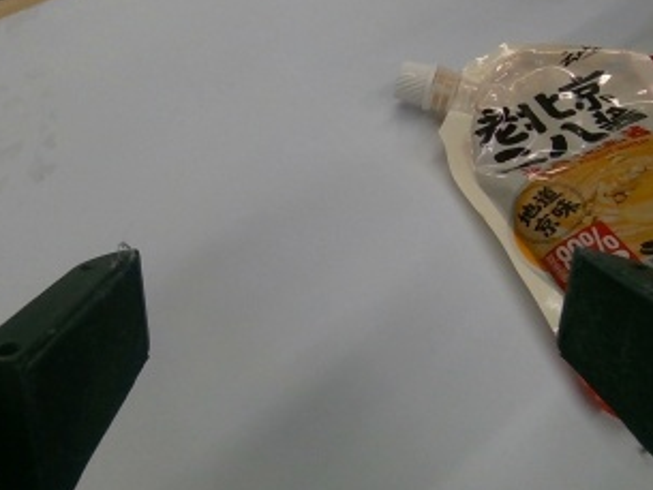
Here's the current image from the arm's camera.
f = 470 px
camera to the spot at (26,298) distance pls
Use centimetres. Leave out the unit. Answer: 17.9
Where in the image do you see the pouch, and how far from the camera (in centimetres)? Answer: (585,165), 17.2 cm
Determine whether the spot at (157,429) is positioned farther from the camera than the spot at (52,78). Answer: nope
